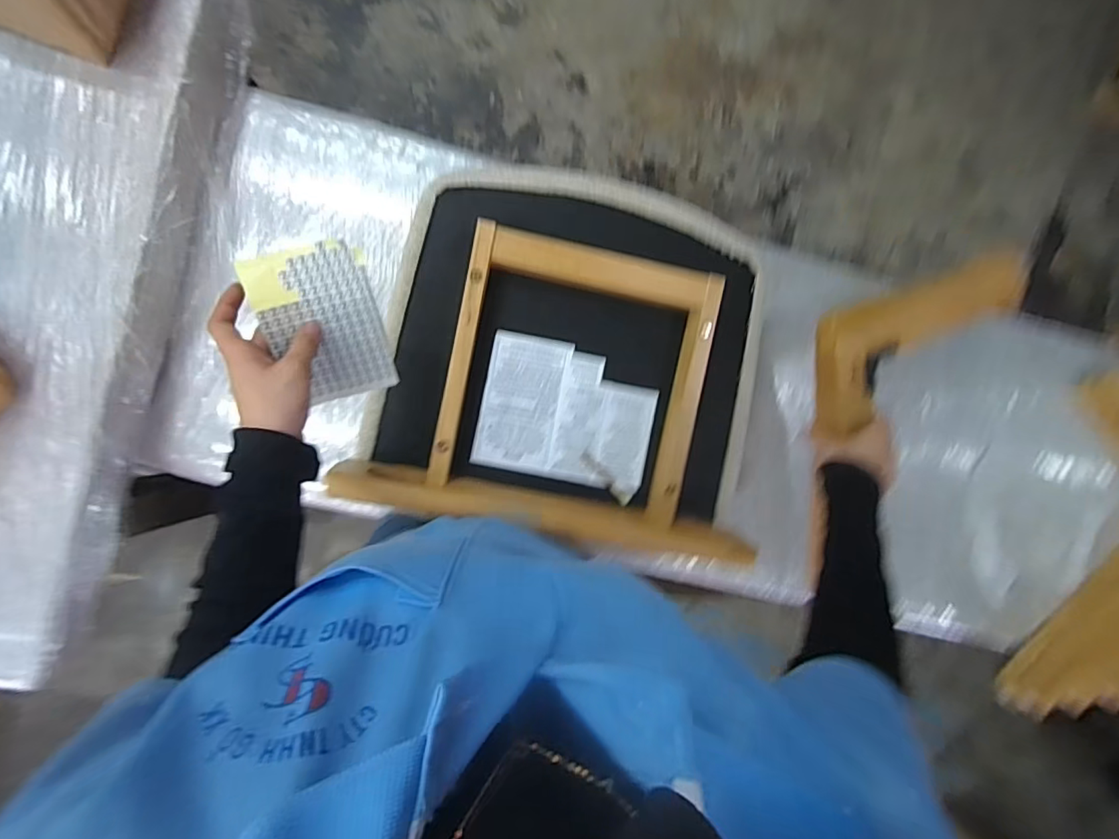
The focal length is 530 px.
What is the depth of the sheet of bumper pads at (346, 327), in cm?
47.0
